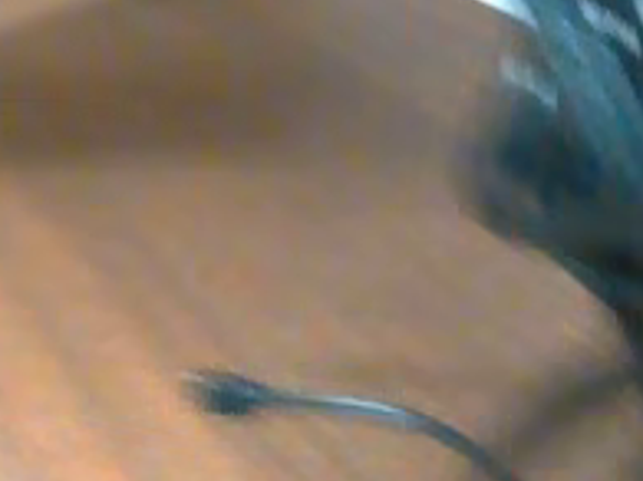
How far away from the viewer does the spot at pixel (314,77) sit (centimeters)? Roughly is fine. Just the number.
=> 87
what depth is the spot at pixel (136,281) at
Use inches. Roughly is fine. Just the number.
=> 27
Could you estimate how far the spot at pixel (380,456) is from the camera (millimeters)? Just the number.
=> 550
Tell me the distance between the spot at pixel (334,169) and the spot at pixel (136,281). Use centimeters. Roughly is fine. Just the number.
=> 16
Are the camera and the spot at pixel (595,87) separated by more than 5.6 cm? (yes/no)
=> yes
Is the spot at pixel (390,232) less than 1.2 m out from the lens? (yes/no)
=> yes
